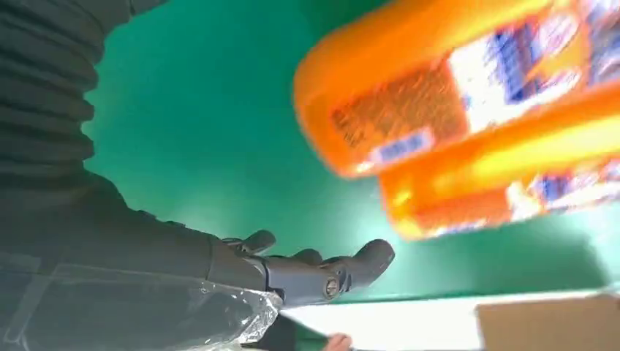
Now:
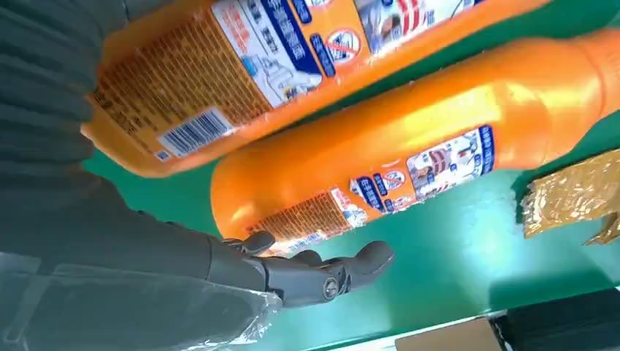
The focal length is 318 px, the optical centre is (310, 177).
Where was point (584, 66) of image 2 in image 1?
out of view
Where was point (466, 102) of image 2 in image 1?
out of view
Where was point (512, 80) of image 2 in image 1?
out of view
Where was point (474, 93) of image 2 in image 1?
out of view
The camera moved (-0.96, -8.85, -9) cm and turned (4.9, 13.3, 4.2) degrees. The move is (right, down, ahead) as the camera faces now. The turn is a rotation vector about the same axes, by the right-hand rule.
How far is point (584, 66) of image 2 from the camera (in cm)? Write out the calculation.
Match in image 1: out of view, so can't triangulate
Depth by eye ≈ 16.4 cm
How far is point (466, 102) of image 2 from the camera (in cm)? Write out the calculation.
Match in image 1: out of view, so can't triangulate
Depth by eye ≈ 17.0 cm
